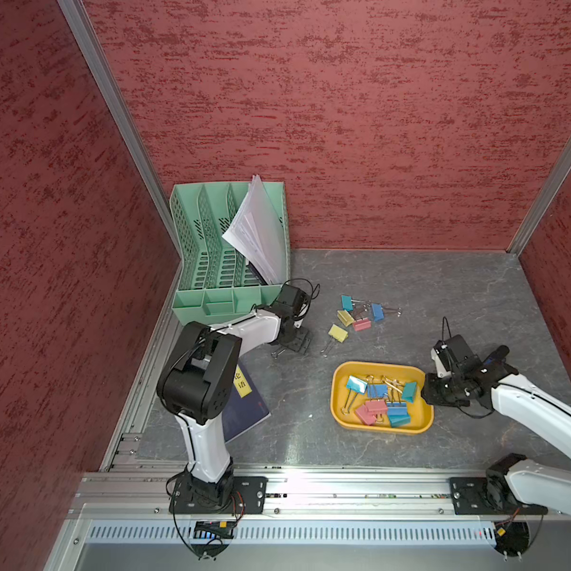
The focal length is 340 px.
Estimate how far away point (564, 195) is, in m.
1.013
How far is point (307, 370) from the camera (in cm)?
95.0
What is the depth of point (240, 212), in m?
0.925
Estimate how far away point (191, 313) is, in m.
0.995
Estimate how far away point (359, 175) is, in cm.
103.1
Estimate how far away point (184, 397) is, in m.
0.505
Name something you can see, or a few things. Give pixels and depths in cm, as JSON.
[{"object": "yellow binder clip", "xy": [337, 333], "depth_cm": 100.5}, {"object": "yellow binder clip in pile", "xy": [343, 316], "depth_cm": 103.4}, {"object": "white paper stack", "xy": [258, 231], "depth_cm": 96.1}]
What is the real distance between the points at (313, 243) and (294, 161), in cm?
33.1
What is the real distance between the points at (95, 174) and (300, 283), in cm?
61.6
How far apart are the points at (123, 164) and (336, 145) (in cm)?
57.3
